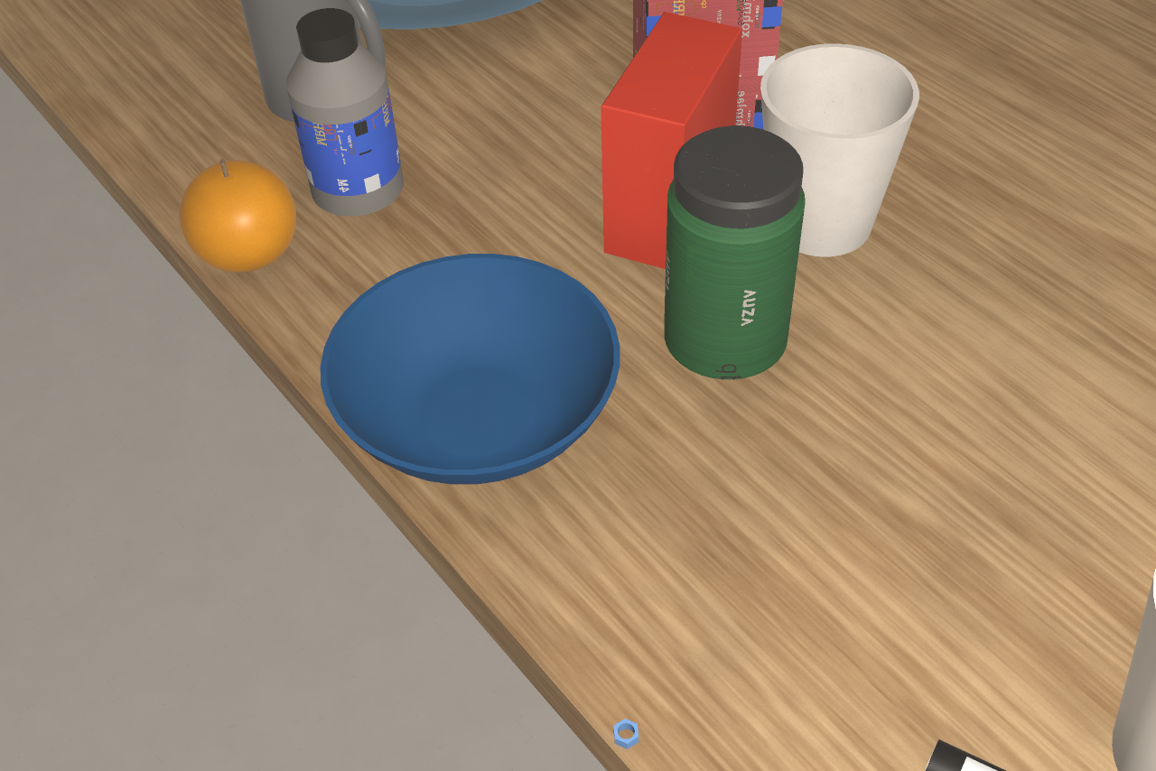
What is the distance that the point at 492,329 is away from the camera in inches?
26.80

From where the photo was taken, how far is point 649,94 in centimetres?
66.4

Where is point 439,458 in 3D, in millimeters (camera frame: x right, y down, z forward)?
(-66, 34, 637)

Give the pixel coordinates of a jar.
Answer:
(731,251)

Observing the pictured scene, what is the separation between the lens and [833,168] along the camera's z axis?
669 mm

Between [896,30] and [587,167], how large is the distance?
9.33 inches

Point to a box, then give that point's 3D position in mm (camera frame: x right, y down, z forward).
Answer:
[657,122], at (39, -127, 652)

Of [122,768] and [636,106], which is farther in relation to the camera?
[122,768]

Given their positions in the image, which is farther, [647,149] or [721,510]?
[647,149]

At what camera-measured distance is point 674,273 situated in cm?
63.2

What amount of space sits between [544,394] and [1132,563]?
27.9 centimetres

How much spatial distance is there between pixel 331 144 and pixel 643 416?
0.228m

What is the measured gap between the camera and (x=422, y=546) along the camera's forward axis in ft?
2.067

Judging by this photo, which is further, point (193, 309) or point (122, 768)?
point (193, 309)

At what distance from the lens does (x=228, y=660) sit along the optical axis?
1.464m

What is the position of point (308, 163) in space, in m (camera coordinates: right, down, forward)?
(-0.149, -0.122, 0.744)

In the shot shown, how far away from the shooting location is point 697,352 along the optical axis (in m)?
0.654

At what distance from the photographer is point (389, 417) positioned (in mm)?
649

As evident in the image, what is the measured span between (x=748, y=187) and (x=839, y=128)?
0.166 m
